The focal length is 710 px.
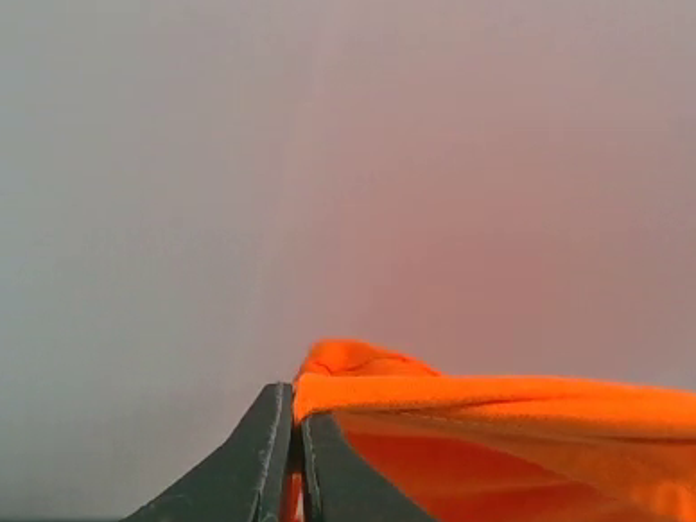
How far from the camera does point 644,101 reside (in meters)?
0.46

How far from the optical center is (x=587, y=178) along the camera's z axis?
48.6 cm

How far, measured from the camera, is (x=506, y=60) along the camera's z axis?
0.41 metres

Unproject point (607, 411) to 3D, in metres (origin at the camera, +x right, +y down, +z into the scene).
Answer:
(0.057, 0.034, 0.158)

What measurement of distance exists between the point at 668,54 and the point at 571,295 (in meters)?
0.19

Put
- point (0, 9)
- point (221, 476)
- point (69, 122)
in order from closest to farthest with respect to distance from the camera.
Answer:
point (221, 476) < point (0, 9) < point (69, 122)

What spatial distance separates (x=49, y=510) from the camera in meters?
0.54

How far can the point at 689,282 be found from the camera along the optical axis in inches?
23.63

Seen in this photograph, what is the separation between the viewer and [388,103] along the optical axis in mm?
404

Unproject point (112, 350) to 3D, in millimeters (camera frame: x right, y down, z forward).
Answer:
(-156, 59, 452)

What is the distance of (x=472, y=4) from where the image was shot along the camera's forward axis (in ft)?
1.26

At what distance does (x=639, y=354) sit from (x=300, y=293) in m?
0.35

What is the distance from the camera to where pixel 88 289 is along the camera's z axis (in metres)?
0.41

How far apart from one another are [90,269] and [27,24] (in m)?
0.14

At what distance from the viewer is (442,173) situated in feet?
1.46

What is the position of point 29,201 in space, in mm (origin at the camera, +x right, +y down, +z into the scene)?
(-170, -32, 367)

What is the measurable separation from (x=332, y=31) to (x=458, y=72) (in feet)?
0.26

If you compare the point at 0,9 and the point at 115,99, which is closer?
the point at 0,9

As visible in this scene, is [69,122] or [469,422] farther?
[69,122]

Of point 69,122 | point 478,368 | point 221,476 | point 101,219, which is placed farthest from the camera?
point 478,368

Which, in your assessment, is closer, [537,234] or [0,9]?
[0,9]

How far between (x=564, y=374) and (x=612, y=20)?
320 millimetres

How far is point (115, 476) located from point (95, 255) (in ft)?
0.74
